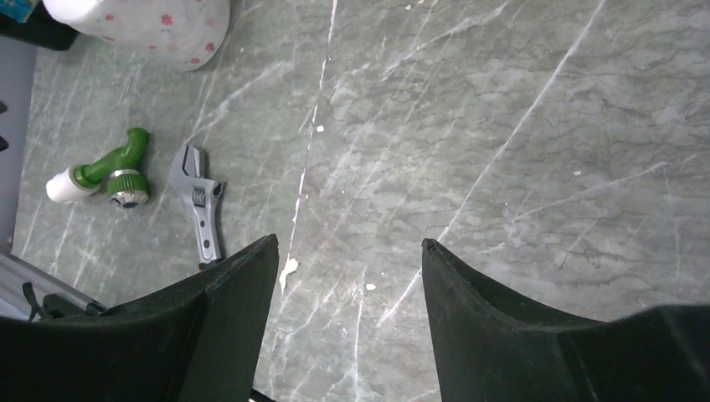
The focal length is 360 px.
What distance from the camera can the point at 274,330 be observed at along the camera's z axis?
1.113 feet

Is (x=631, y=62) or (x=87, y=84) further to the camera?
(x=87, y=84)

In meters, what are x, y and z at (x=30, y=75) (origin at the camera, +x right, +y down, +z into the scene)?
(-0.526, -0.196, 0.572)

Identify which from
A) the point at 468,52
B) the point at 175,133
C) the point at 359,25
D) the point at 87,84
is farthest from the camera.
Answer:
the point at 87,84

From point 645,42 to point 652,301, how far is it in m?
0.160

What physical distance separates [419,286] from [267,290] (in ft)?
0.562

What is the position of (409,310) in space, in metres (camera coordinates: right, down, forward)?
(0.037, 0.087, 0.284)

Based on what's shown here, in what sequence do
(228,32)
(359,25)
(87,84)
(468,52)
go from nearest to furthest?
1. (468,52)
2. (359,25)
3. (228,32)
4. (87,84)

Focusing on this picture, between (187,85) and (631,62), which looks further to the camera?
(187,85)

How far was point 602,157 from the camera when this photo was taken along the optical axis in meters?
0.232

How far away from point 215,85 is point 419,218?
25.7 cm

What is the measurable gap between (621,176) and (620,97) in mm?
50

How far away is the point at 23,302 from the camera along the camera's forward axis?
0.522m

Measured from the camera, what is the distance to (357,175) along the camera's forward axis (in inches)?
12.05

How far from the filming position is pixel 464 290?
9.0cm

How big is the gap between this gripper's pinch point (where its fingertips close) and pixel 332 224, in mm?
167

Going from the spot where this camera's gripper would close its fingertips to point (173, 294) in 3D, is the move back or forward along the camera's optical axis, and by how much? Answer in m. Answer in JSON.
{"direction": "back", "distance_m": 0.063}

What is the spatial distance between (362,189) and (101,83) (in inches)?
15.67

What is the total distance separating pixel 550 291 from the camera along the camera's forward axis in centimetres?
24.3

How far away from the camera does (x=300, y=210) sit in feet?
1.082

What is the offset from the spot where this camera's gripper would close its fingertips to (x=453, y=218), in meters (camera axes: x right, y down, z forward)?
(0.074, -0.005, 0.122)

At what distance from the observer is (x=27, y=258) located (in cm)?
53.5

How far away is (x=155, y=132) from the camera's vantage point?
417 mm

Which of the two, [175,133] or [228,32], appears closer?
[228,32]

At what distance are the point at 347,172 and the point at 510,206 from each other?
133mm

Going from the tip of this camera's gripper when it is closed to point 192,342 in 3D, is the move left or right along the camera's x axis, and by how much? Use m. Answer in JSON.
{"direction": "left", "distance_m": 0.030}

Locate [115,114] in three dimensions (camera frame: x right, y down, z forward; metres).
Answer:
(-0.309, -0.106, 0.451)
